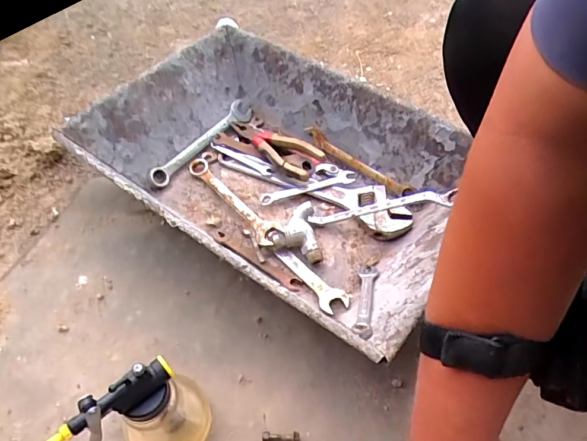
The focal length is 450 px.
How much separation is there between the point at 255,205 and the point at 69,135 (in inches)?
9.64

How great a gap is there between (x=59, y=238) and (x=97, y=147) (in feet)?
0.42

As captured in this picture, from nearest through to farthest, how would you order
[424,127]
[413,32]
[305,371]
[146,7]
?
[305,371] → [424,127] → [413,32] → [146,7]

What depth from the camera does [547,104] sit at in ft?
0.69

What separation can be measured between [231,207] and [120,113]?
0.634 feet

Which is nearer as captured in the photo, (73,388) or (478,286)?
(478,286)

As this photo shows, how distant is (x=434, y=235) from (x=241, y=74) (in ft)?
1.29

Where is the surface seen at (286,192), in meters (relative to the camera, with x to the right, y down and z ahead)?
(-0.008, -0.038, 0.623)

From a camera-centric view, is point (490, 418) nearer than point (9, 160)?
Yes

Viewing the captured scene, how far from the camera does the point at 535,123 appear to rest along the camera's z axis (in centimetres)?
21.5

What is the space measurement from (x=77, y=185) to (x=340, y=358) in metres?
0.44

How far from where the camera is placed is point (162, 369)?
1.189ft

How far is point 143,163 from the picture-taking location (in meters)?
0.64

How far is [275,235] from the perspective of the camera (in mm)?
560

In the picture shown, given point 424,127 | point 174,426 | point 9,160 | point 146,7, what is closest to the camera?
point 174,426

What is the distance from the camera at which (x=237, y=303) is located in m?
0.54

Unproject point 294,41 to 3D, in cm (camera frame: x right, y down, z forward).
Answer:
(0.2, -35.2, 91.0)

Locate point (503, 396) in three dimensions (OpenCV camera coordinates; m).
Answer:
(0.130, 0.109, 0.273)

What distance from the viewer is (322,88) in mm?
648

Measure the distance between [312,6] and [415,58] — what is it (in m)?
0.22

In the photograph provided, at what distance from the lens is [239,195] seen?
2.116 feet

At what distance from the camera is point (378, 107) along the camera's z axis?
59.8 centimetres

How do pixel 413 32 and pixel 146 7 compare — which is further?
pixel 146 7
